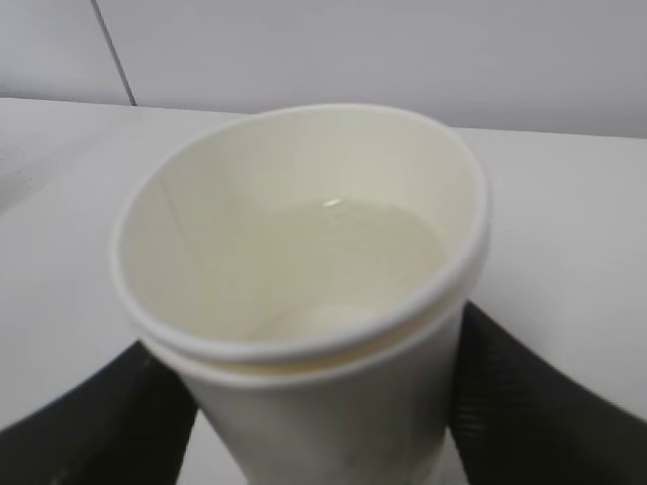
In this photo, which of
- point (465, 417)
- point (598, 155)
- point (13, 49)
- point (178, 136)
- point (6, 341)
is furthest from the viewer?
point (13, 49)

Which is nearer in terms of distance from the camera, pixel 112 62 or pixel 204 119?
pixel 204 119

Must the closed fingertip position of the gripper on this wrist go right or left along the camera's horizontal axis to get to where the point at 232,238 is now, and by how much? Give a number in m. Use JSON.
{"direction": "left", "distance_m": 0.023}

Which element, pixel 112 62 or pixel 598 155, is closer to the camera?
pixel 598 155

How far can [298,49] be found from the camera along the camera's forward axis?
0.331 m

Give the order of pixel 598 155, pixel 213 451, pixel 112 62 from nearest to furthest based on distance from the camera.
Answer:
pixel 213 451, pixel 598 155, pixel 112 62

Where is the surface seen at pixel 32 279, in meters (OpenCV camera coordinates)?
(-0.143, 0.027, 0.245)

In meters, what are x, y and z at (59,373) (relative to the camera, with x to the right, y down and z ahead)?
(-0.101, 0.056, 0.189)

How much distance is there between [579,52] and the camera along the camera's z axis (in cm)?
25.0

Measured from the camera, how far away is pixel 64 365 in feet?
0.630

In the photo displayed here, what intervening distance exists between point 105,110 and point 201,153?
1.226 ft

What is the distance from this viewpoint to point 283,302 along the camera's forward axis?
0.144m

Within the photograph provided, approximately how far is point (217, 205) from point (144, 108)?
0.343 meters

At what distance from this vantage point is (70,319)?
21.4 cm

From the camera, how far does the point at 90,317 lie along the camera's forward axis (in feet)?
0.696

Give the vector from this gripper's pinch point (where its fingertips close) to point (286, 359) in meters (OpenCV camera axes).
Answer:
(-0.004, -0.007, -0.054)

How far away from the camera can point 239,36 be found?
35.0 cm

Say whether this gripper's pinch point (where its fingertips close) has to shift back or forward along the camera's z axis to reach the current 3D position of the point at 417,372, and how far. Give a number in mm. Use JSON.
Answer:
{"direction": "back", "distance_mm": 40}

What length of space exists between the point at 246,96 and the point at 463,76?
16.8 centimetres

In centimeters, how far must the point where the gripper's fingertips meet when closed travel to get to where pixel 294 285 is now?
2.4

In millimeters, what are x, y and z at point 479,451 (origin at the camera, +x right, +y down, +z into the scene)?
(29, 43, 96)

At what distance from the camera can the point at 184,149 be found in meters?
0.112

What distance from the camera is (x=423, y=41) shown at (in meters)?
0.286

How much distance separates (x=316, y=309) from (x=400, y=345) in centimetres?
7.8

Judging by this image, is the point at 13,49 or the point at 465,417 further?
the point at 13,49

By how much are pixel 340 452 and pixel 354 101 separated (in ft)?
0.909

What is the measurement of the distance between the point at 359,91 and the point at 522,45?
0.104 m
